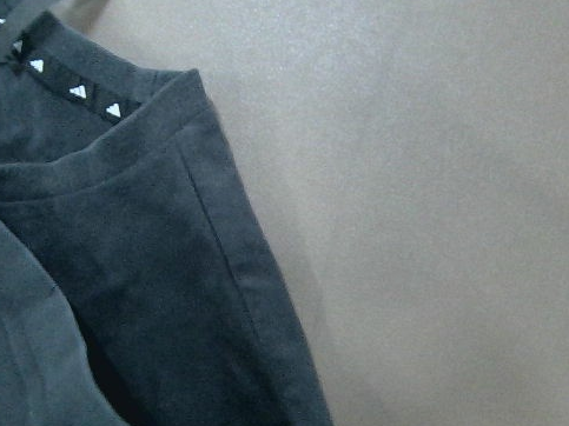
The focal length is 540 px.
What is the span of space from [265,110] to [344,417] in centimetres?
10.6

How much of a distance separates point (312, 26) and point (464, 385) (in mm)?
130

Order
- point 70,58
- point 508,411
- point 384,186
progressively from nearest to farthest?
point 508,411 < point 384,186 < point 70,58

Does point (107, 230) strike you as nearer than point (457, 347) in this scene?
No

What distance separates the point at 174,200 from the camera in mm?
188

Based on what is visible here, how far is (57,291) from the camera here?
18.2 cm

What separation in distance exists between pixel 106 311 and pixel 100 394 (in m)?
0.032

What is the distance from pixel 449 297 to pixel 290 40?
10.5 cm

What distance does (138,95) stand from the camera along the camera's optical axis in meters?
0.203

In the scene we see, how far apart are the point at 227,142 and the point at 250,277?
0.050 metres

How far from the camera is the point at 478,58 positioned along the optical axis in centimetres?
18.3

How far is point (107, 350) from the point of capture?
0.183 metres

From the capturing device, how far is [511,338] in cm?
16.1

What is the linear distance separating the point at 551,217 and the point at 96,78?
16.7cm

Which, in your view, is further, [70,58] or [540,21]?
[70,58]

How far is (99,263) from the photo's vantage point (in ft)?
0.623

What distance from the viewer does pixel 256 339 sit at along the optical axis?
0.171 meters

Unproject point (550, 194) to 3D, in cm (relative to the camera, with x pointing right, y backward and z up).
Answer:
(7.9, -16.8, 0.5)

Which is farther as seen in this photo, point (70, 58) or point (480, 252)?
point (70, 58)

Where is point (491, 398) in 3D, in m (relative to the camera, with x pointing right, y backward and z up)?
(0.059, -0.158, -0.053)

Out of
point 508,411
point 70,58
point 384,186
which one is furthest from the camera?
point 70,58

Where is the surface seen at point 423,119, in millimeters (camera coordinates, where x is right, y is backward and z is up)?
(45, -182, 31)

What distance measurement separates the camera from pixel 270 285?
6.89 inches
